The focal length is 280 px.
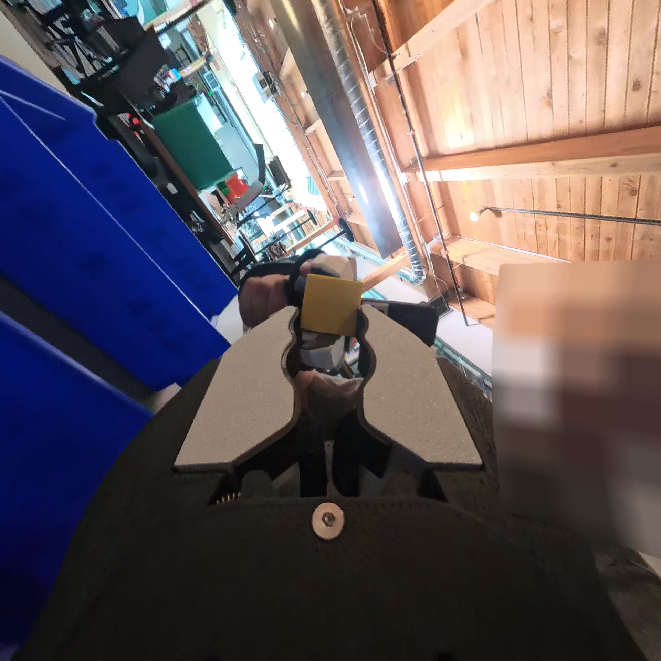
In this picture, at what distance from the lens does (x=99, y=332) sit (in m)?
0.259

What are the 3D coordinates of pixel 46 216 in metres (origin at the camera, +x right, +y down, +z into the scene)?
(-0.216, -0.087, 0.211)

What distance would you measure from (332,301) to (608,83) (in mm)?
3158

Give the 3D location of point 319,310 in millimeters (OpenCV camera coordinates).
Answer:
(-5, -9, 122)

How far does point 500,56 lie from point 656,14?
1102 millimetres

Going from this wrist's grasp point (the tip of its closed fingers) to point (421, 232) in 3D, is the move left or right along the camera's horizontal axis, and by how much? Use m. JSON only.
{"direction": "right", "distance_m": 1.553}

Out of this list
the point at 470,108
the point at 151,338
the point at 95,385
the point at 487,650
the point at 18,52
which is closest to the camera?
the point at 487,650

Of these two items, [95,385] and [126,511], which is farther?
[95,385]

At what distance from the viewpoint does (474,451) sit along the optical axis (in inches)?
2.55

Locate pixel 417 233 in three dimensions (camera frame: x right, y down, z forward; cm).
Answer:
(136.0, -152.8, 435.6)

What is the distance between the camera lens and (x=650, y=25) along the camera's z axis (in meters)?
1.627

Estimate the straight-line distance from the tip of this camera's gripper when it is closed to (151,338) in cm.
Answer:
21.6

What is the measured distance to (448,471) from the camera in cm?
6.1

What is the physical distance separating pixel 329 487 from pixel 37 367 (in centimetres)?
26.5

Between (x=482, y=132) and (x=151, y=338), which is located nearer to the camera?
(x=151, y=338)

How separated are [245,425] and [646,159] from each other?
2749 millimetres

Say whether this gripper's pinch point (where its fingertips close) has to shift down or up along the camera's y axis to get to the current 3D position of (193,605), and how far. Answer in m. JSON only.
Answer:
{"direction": "down", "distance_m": 0.050}

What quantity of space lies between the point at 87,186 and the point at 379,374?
46.9 centimetres

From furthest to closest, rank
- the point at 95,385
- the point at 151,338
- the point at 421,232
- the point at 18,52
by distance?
the point at 421,232 → the point at 18,52 → the point at 151,338 → the point at 95,385

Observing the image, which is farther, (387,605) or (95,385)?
(95,385)

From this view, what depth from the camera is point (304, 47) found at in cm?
344.0

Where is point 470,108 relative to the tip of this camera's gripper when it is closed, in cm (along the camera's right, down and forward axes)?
(151.3, -238.5, 284.5)

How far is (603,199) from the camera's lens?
2.369 meters

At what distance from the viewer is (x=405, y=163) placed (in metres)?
4.157

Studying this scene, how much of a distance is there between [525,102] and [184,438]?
11.923ft

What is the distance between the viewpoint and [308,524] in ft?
0.161

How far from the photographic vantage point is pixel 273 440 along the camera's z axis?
6.7 cm
